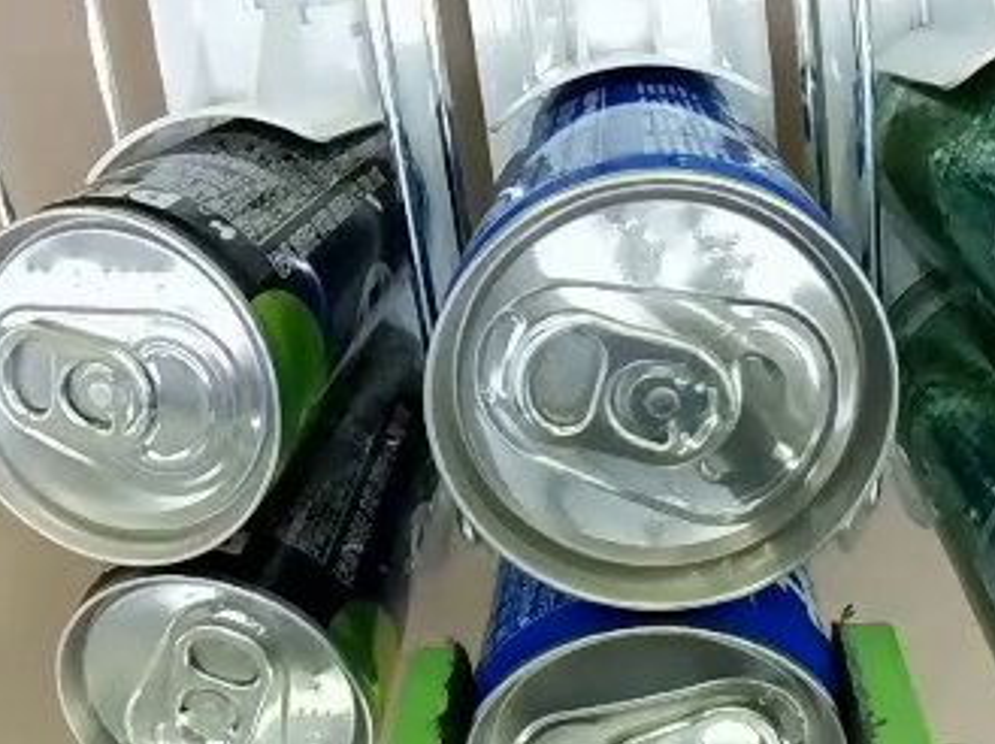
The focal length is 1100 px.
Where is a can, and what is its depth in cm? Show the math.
Pixel: (663, 376)
Opposite edges: (458, 503), (817, 216)
Size in pixels = sqrt((817 - 458)^2 + (503 - 216)^2) = 460 px
Real size ≈ 5.0 cm
Distance = focal length * real size / size in pixels = 1100 * 5.0 / 460 = 12.0 cm
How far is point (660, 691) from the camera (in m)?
0.126
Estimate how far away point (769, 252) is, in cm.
11.4
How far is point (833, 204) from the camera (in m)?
0.243
